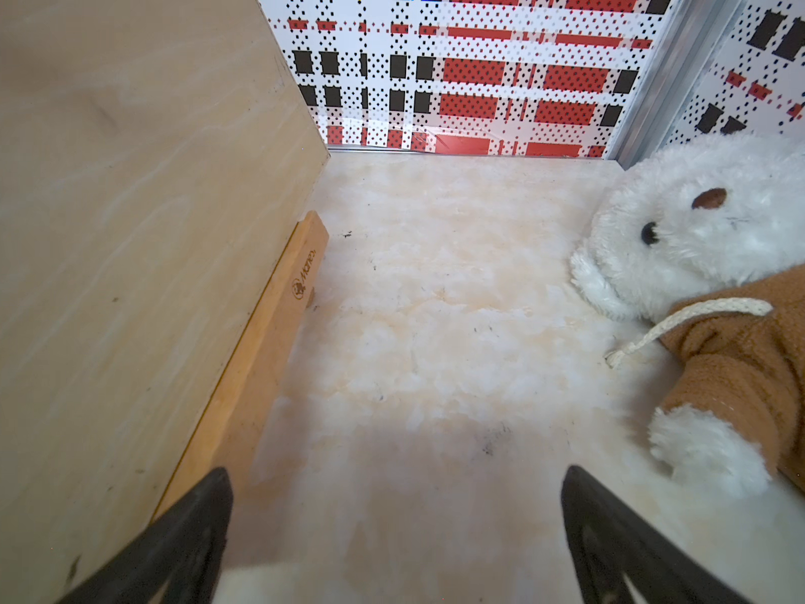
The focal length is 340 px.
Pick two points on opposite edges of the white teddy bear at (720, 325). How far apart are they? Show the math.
True size ≈ 19.9 cm
Edge pixels: (720, 135), (720, 489)
Size in pixels = 489 − 135 = 354 px
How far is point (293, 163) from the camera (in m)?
0.218
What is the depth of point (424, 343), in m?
0.221
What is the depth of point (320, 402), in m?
0.193
